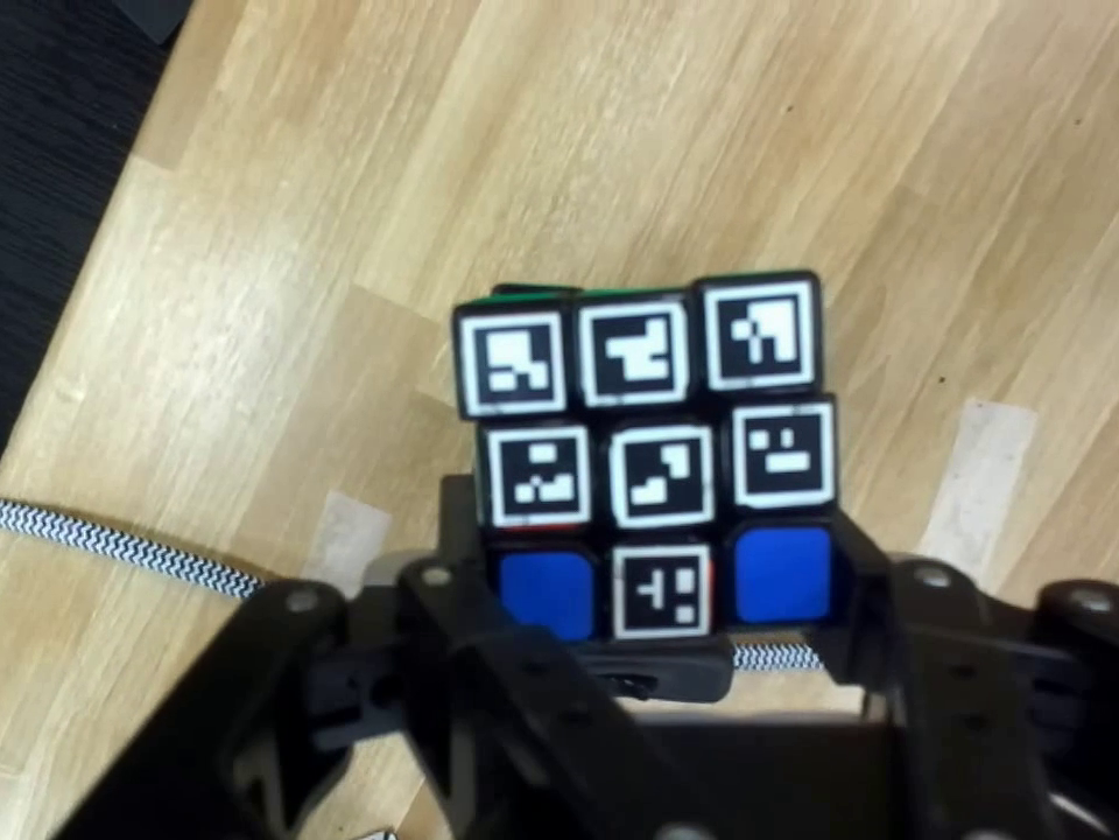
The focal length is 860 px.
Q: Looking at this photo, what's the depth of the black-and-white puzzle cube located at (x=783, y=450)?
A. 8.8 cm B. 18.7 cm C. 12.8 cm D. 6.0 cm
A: C
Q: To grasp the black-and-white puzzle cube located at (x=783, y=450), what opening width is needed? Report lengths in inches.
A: 0.6 in
